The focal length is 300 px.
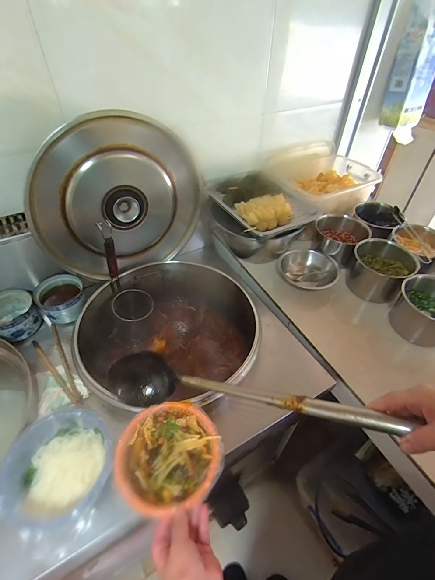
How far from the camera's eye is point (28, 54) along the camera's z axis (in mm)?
623

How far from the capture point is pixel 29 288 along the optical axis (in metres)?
0.842

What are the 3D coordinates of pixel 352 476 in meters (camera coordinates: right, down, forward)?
(0.487, 0.675, 1.087)

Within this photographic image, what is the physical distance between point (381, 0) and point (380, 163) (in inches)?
37.20

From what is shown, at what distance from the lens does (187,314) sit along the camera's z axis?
102.8cm

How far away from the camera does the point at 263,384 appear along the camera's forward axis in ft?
2.536

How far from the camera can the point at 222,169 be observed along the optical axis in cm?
119.0

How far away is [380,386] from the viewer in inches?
29.65

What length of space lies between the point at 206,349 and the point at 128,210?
1.471 feet

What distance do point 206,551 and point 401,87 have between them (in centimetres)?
169.5

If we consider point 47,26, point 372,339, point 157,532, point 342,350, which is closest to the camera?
point 157,532

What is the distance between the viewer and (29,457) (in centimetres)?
56.3

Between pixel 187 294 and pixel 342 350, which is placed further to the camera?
pixel 187 294

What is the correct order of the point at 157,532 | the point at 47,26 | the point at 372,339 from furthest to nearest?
the point at 372,339, the point at 47,26, the point at 157,532

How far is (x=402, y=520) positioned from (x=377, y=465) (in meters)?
0.169

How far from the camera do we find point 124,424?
66.2 cm

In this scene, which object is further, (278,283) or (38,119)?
(278,283)

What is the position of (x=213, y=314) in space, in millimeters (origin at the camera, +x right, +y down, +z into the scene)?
(-14, 85, 1034)

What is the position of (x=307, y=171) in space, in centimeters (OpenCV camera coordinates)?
(38.4, -50.5, 128.2)

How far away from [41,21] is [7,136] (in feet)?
0.784

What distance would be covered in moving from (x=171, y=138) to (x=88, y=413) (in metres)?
0.671

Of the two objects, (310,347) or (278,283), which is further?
(278,283)

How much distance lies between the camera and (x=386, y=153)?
1.566 meters
